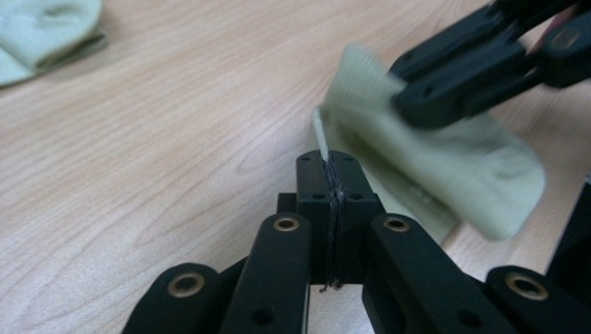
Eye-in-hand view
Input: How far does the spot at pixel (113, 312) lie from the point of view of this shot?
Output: Roughly 0.101 m.
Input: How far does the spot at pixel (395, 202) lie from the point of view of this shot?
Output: Roughly 0.128 m.
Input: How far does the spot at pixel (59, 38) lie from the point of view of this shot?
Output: Roughly 0.145 m.
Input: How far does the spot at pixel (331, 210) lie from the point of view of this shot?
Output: Roughly 0.078 m.
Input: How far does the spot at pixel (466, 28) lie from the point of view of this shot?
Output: Roughly 0.091 m.
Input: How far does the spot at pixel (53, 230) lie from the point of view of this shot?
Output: Roughly 0.112 m.
